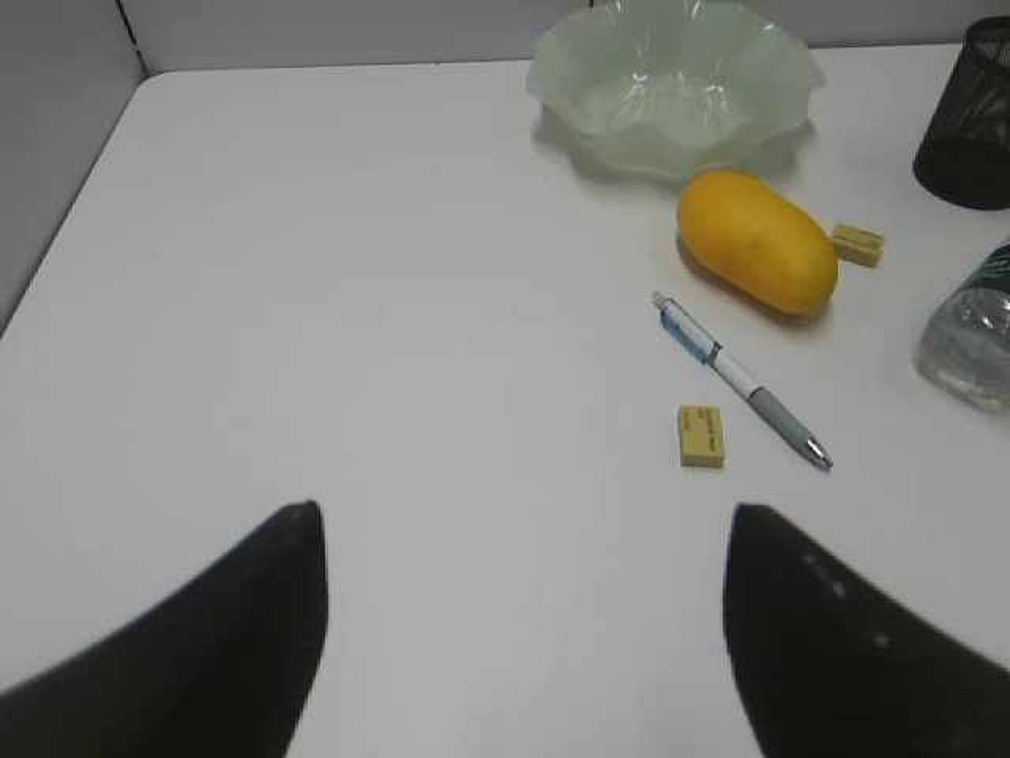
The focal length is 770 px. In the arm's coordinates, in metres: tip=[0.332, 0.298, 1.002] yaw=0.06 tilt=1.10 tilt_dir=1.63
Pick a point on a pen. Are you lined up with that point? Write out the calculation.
Pen: at (685, 330)
Where the gripper would land, going straight down: below the image
Gap right in the image ≈ 0.106 m
Gap up in the image ≈ 0.264 m
Image right, in the arm's axes = (cos(yaw), sin(yaw)) = (cos(0.06), sin(0.06)) = (0.998, 0.060)
Image up, in the arm's axes = (-sin(yaw), cos(yaw)) = (-0.060, 0.998)
Move = gap right · image right + gap up · image up = 0.106 · (0.998, 0.060) + 0.264 · (-0.060, 0.998) = (0.090, 0.270) m
Goal = tip + move = (0.332, 0.298) + (0.090, 0.270) = (0.422, 0.568) m
Distance to move = √(0.090² + 0.270²) = 0.285 m
Lined up (within 0.02 m)? 0.285 ≥ 0.02, so no
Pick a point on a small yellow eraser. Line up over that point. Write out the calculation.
Small yellow eraser: at (699, 425)
Where the gripper would land, going straight down: below the image
Gap right in the image ≈ 0.102 m
Gap up in the image ≈ 0.191 m
Image right, in the arm's axes = (cos(yaw), sin(yaw)) = (cos(0.06), sin(0.06)) = (0.998, 0.060)
Image up, in the arm's axes = (-sin(yaw), cos(yaw)) = (-0.060, 0.998)
Move = gap right · image right + gap up · image up = 0.102 · (0.998, 0.060) + 0.191 · (-0.060, 0.998) = (0.090, 0.197) m
Goal = tip + move = (0.332, 0.298) + (0.090, 0.197) = (0.422, 0.495) m
Distance to move = √(0.090² + 0.197²) = 0.217 m
Lined up before moving (within 0.02 m)? 0.217 ≥ 0.02, so no
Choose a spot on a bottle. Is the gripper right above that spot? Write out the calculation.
Bottle: at (963, 356)
Where the gripper would land, going straight down: below the image
Gap right in the image ≈ 0.246 m
Gap up in the image ≈ 0.225 m
Image right, in the arm's axes = (cos(yaw), sin(yaw)) = (cos(0.06), sin(0.06)) = (0.998, 0.060)
Image up, in the arm's axes = (-sin(yaw), cos(yaw)) = (-0.060, 0.998)
Move = gap right · image right + gap up · image up = 0.246 · (0.998, 0.060) + 0.225 · (-0.060, 0.998) = (0.232, 0.239) m
Goal = tip + move = (0.332, 0.298) + (0.232, 0.239) = (0.564, 0.537) m
Distance to move = √(0.232² + 0.239²) = 0.333 m
Lined up (within 0.02 m)? 0.333 ≥ 0.02, so no
